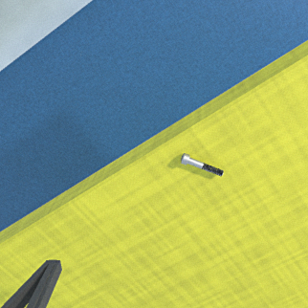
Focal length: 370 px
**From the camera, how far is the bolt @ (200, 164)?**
25.6 cm

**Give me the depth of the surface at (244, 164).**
25.9 cm

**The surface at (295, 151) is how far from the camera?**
25.0 cm

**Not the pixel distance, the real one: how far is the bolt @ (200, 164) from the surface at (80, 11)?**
92.0 cm

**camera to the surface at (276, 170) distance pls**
25.9 cm

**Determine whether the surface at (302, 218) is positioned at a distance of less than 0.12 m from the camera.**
No

